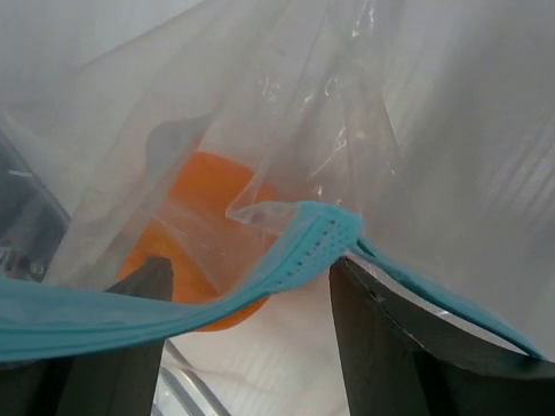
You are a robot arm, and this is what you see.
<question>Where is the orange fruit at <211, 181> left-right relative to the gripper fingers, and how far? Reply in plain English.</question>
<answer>Relative to the jaws, the side-to-side position of the orange fruit at <211, 181> is 17 mm to the left.</answer>
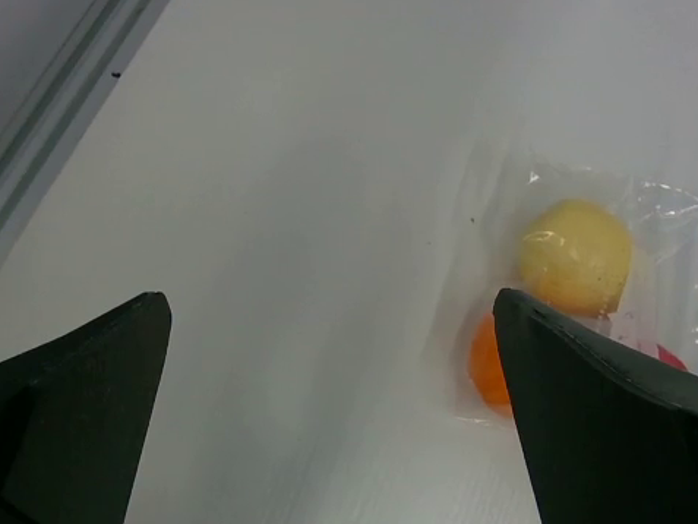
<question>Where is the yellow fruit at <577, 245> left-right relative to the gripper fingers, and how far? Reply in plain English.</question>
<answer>Relative to the jaws, the side-to-side position of the yellow fruit at <577, 245> is 161 mm to the right.</answer>
